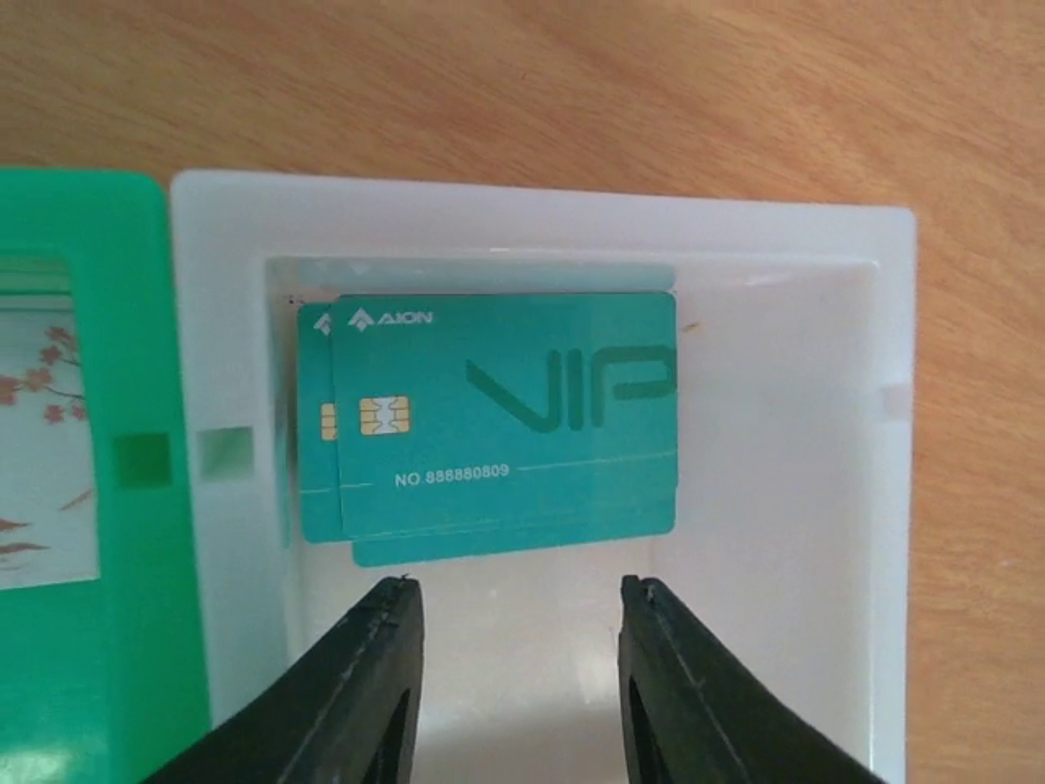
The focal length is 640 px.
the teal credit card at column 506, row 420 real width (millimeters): 86
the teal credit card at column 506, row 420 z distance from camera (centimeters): 15.6
